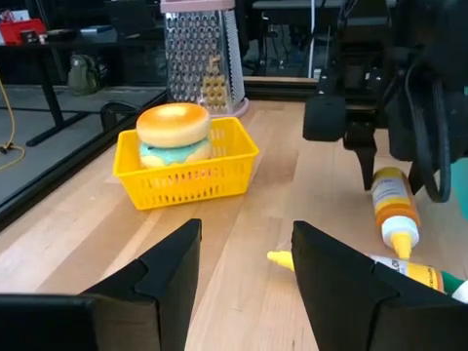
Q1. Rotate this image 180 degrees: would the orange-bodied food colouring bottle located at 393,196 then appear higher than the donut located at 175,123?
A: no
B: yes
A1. B

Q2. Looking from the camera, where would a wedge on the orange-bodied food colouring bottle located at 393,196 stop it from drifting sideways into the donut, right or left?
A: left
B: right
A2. A

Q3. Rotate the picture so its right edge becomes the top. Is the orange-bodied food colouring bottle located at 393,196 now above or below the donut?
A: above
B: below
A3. A

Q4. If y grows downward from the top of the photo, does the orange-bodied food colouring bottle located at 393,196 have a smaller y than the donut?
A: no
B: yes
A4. A

